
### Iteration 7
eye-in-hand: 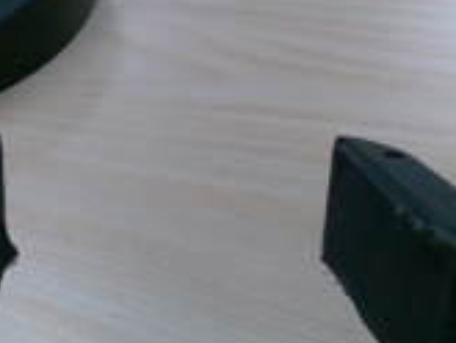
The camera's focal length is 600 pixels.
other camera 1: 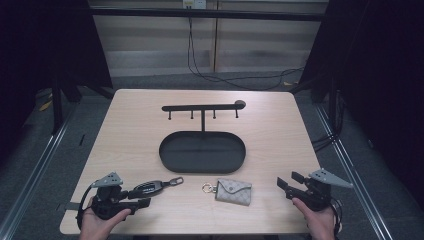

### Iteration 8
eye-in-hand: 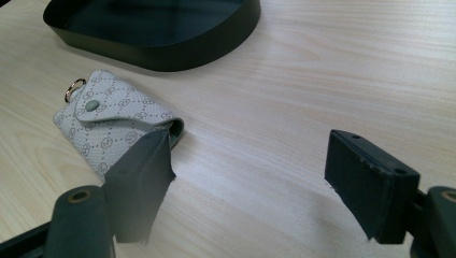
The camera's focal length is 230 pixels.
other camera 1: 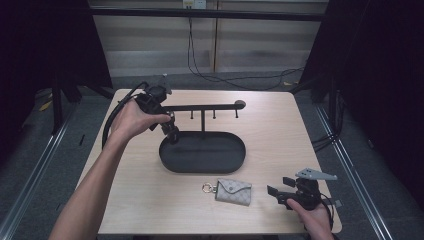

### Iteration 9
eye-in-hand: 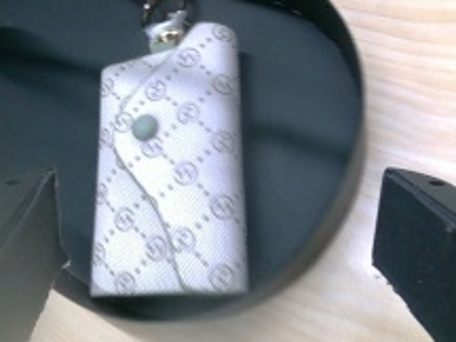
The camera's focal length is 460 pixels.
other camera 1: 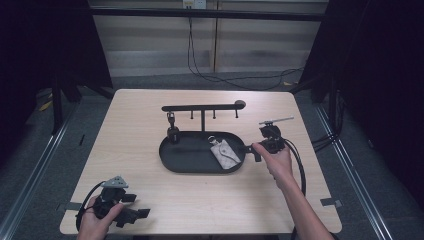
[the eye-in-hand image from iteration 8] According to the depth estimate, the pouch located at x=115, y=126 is 16.3 cm from the camera.
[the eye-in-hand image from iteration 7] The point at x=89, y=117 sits 21.9 cm from the camera.
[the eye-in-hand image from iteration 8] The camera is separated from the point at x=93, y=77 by 19.7 cm.
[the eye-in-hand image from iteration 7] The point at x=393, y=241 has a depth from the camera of 8.6 cm.
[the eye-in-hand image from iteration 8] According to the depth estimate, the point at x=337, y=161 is 9.0 cm from the camera.
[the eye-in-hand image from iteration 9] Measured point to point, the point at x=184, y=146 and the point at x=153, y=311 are 6.5 cm apart.
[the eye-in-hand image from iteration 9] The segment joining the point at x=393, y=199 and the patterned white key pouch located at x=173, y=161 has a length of 8.8 cm.
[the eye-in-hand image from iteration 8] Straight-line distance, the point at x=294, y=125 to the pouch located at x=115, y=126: 12.4 cm.
